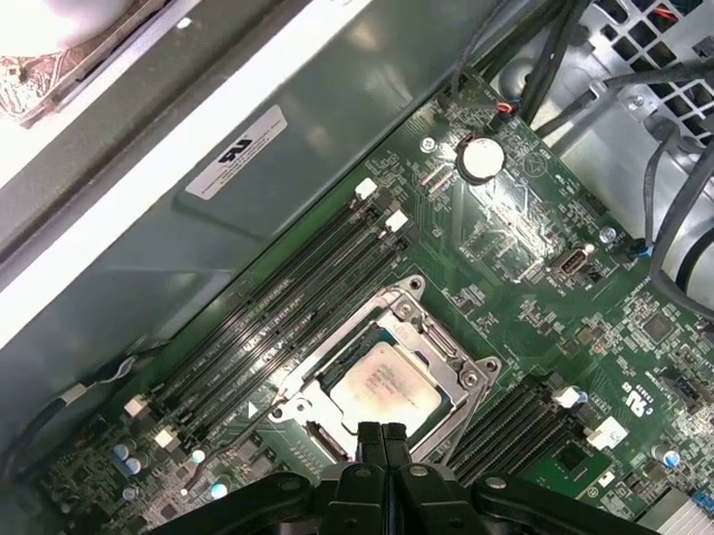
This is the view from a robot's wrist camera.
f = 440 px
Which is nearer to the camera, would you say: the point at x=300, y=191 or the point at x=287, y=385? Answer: The point at x=300, y=191
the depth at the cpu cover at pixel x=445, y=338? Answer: About 0.215 m
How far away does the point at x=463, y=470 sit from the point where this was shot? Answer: About 0.217 m
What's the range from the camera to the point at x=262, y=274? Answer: About 0.220 m
